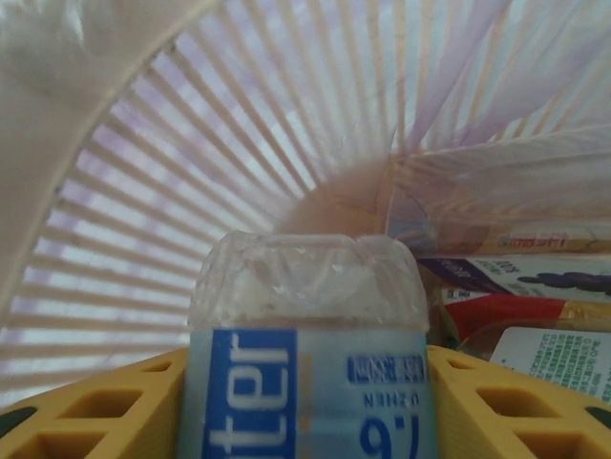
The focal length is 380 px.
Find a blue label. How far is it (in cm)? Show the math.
Position in the image: (251, 405)
Endpoints: (207, 394), (296, 394)
Apparent size = 296 - 207 = 89 px
Actual size ≈ 1.6 cm
Distance from the camera = focal length · actual size / apparent size = 380 · 1.6 / 89 = 6.8 cm
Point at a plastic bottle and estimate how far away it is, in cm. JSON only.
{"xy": [306, 367], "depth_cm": 6.4}
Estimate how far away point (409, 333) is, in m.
0.072
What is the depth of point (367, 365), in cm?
6.7
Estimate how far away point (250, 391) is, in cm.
6.3
